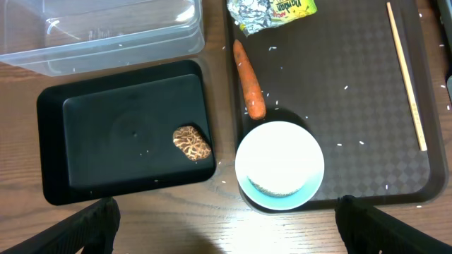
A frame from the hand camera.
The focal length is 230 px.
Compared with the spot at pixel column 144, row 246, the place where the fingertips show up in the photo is higher.
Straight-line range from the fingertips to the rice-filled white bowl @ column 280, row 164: 264 mm.
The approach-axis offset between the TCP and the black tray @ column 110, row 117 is 285 mm.
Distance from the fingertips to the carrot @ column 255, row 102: 261 mm.
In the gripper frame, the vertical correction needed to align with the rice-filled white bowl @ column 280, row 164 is 131 mm down.
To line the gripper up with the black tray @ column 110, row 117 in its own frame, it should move 199 mm to the left and 84 mm down.
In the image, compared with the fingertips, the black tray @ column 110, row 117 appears higher.
